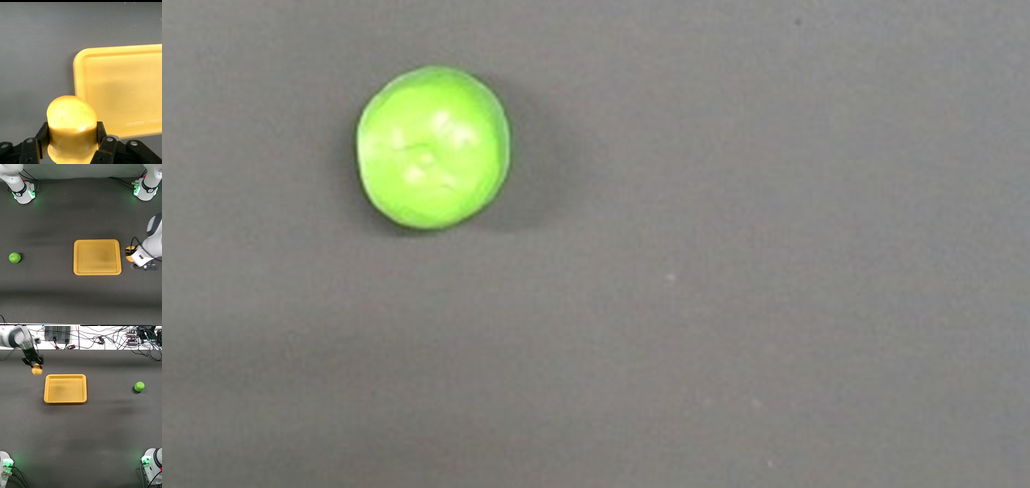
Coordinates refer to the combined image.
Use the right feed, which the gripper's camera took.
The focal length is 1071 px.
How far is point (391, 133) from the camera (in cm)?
49.6
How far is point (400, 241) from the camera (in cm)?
57.4
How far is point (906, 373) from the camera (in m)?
0.589
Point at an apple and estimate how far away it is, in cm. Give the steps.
Position in the image: (433, 147)
Endpoints: (433, 67), (433, 229)
Span in the image = 229 − 67 = 162 px
True span ≈ 7.8 cm
Distance from the camera = focal length × true span / span in the image = 1071 × 7.8 / 162 = 51.6 cm
